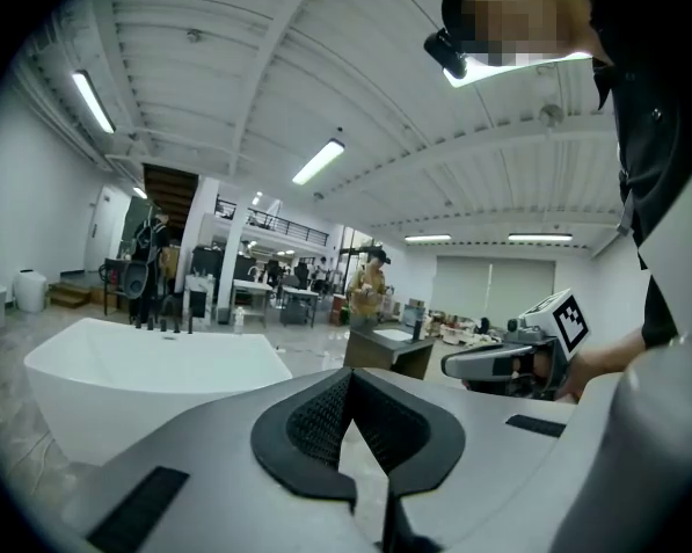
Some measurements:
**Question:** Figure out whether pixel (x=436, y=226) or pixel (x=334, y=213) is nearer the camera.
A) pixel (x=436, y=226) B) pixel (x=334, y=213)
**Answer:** A

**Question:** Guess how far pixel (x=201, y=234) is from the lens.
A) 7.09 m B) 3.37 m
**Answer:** B

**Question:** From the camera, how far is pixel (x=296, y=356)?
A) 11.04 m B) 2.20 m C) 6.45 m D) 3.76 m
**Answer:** B

